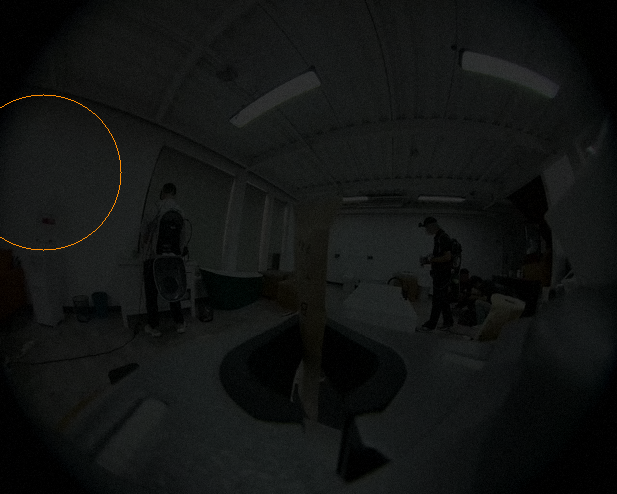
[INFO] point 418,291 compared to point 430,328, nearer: point 430,328
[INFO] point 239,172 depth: 9.5 feet
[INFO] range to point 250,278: 8.5 feet
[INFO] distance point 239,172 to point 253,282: 7.8 feet
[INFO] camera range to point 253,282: 8.7 feet
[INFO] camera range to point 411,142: 5.8 feet
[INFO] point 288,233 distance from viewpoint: 14.8 feet
